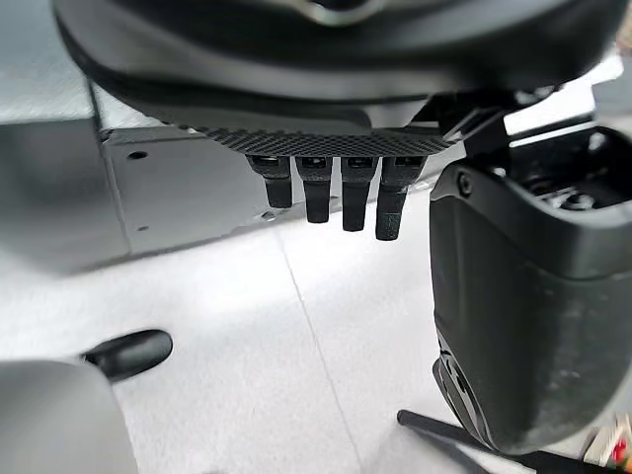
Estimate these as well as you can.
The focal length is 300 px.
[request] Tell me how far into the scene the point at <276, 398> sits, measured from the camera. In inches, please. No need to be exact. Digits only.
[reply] 22
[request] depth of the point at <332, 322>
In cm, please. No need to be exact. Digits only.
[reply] 65
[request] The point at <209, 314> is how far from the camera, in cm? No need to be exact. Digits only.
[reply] 54
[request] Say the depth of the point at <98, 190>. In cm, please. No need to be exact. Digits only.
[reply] 24
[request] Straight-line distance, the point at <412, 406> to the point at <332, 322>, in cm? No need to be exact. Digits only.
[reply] 28
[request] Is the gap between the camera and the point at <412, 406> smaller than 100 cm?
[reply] yep
